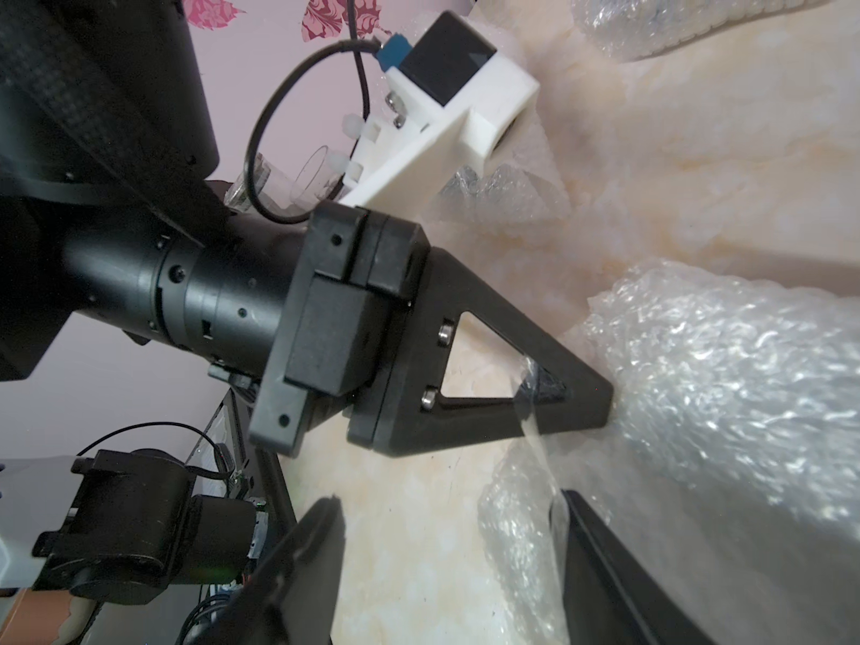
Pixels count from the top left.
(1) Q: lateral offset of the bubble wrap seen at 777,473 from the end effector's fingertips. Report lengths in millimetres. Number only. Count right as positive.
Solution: 87
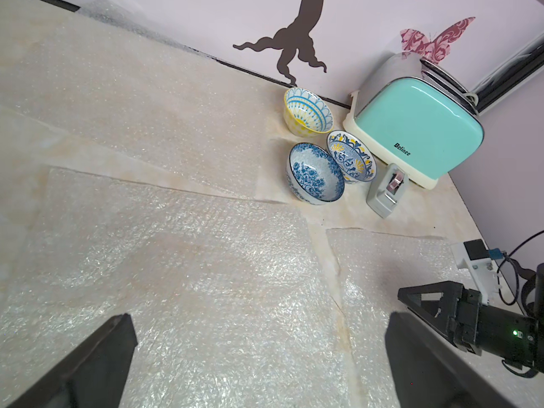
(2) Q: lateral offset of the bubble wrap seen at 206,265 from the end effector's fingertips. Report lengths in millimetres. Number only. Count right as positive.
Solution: -66
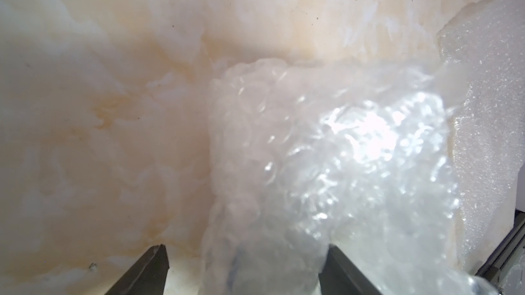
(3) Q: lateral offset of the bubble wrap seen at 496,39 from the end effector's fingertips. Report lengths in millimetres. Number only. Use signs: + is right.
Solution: 347
